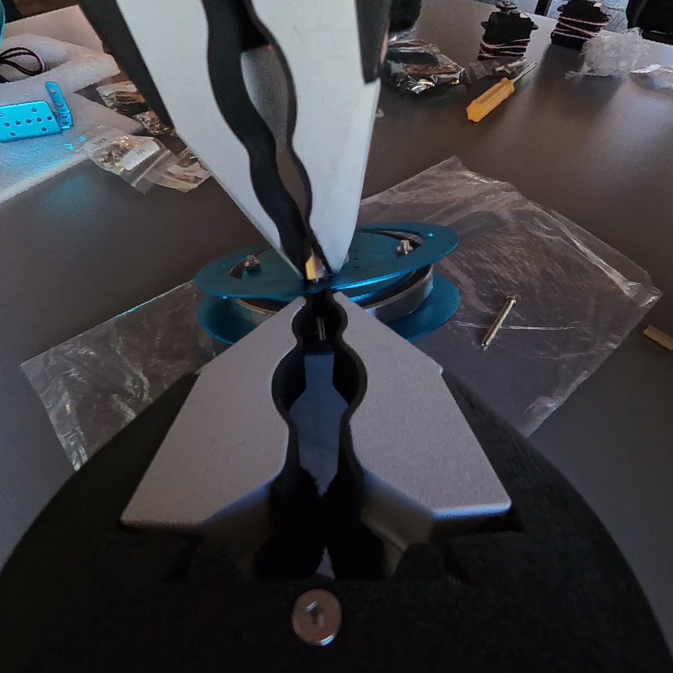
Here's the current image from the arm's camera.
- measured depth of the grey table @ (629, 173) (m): 0.321
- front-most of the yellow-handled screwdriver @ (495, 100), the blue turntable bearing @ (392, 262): blue turntable bearing
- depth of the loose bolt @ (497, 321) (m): 0.221
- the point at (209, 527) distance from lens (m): 0.063
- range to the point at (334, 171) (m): 0.117
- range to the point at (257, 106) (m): 0.131
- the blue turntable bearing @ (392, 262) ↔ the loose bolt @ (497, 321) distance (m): 0.099
